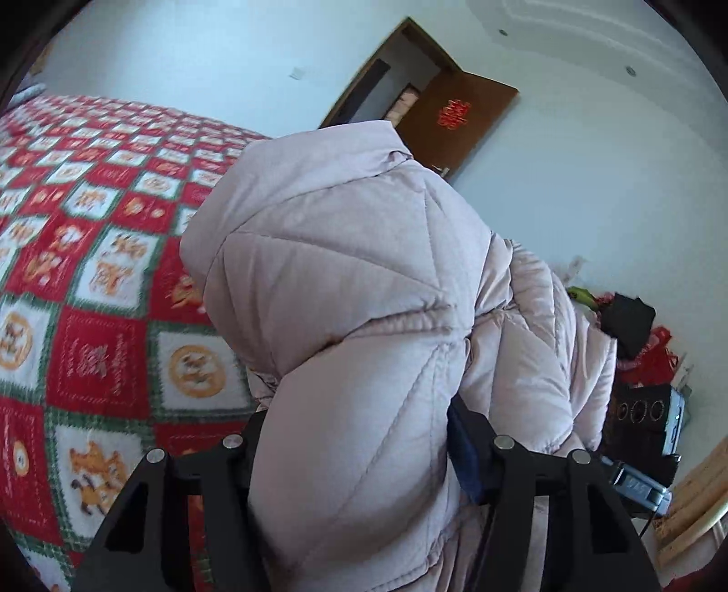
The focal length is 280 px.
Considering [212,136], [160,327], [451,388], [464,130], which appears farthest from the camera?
[464,130]

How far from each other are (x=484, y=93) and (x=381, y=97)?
216.6cm

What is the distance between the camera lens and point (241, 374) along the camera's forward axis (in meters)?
0.228

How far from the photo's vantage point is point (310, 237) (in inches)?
3.83

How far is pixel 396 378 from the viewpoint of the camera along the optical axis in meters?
0.085

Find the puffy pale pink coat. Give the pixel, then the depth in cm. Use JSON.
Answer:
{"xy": [345, 283], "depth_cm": 9.3}

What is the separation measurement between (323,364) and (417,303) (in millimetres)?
39

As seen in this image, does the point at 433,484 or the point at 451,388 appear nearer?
the point at 433,484

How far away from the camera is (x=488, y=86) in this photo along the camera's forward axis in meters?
1.691

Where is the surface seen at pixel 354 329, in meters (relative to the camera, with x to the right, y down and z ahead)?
(-0.004, 0.006, 0.092)

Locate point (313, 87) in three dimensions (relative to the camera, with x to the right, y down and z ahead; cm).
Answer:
(-42.4, -179.3, 167.0)

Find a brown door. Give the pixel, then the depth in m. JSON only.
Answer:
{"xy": [450, 123], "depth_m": 1.960}

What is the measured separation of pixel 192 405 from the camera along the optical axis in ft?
0.583

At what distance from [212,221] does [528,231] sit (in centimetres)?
195.9

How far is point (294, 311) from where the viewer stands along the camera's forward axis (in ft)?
0.299

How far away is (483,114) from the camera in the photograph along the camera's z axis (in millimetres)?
1739

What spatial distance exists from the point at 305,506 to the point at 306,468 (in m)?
0.011

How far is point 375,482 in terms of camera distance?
2.67 inches

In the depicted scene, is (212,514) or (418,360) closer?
(212,514)

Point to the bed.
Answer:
(90, 283)
